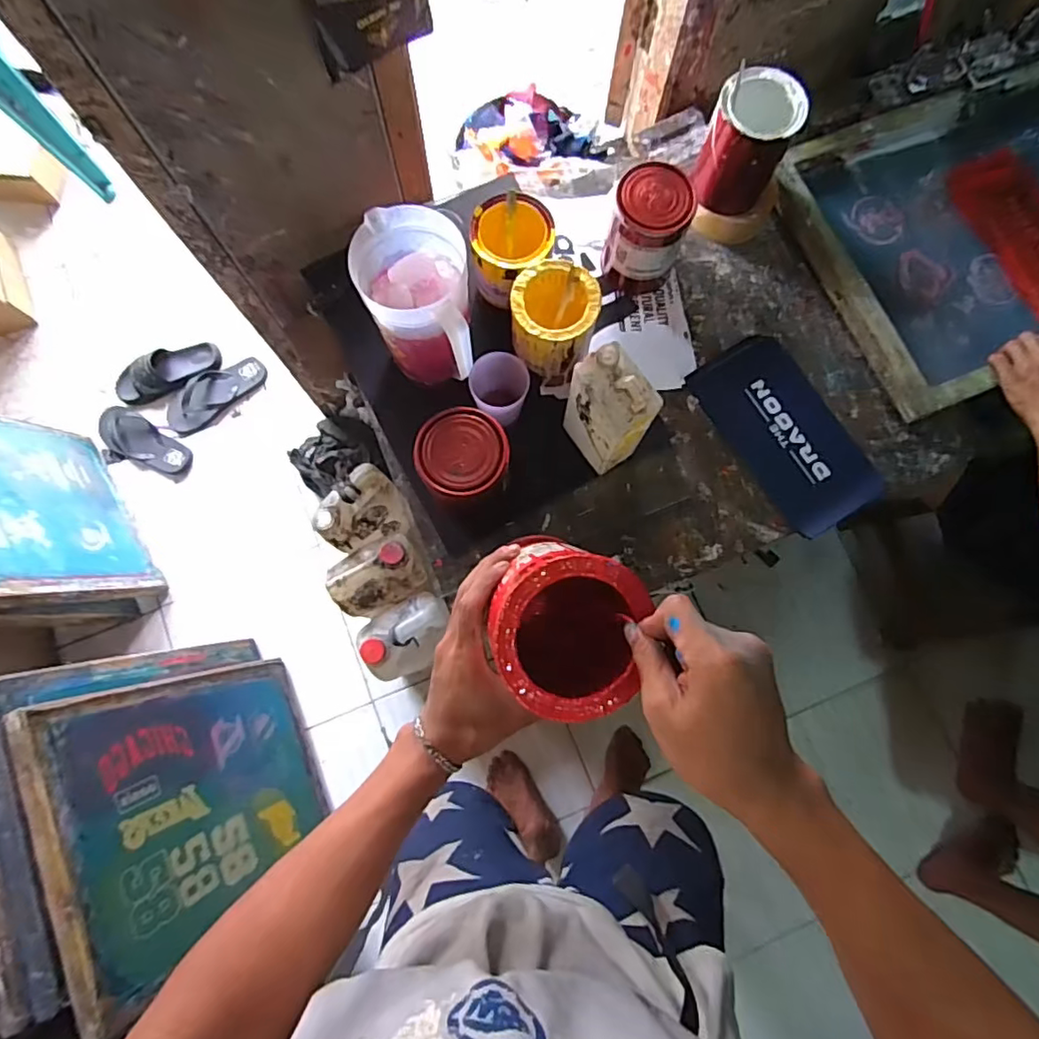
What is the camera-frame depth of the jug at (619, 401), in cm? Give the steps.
Edges: (574, 367), (637, 446)
Real size across the line of sight: about 12.6 cm
Apparent size = sqrt((637 - 574)^2 + (446 - 367)^2) = 101 px
Focal length: about 580 px
Depth = focal length * real size / apparent size = 580 * 12.6 / 101 = 72.4 cm
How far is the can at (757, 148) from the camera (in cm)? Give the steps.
Edges: (775, 67), (724, 217)
Real size across the line of sight: about 22.0 cm
Apparent size = sqrt((775 - 724)^2 + (217 - 67)^2) = 158 px
Depth = focal length * real size / apparent size = 580 * 22.0 / 158 = 80.8 cm
